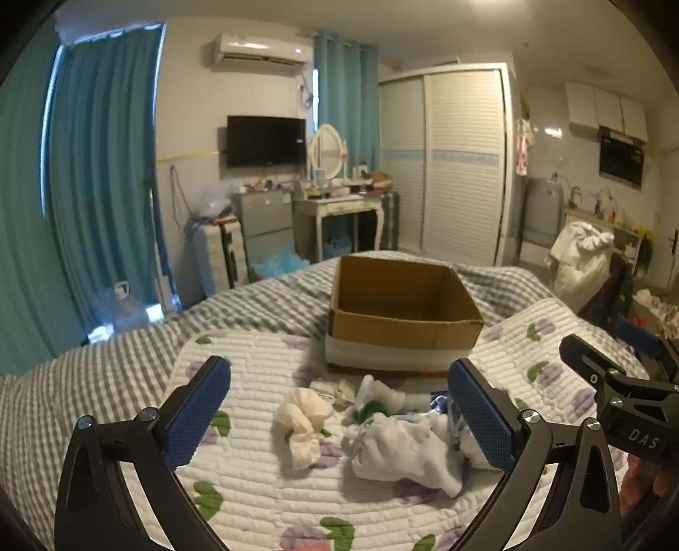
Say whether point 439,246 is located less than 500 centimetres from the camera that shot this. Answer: yes
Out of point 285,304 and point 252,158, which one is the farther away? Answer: point 252,158
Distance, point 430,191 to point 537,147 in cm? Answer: 183 centimetres
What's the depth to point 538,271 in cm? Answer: 239 centimetres
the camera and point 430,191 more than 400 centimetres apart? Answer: no
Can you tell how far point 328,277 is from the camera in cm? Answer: 64 centimetres
